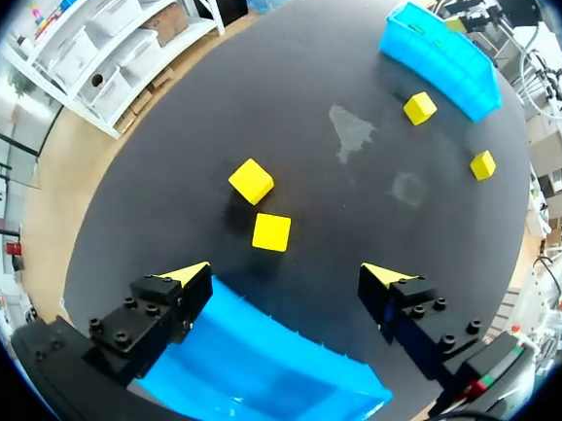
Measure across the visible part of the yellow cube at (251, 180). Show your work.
Actual size ≈ 2.9 cm
Edges: (240, 193), (262, 170)
Size in the image = √((262 − 240)² + (193 − 170)²) = 32 px
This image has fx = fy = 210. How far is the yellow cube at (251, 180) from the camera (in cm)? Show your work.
Depth = focal length × actual size ÷ size in the image = 210 × 2.9 ÷ 32 = 19.0 cm
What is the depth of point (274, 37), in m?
0.263
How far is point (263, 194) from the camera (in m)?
0.208
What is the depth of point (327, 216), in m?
0.206
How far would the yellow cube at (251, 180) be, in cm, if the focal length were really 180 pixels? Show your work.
Depth = focal length × actual size ÷ size in the image = 180 × 2.9 ÷ 32 = 16.3 cm
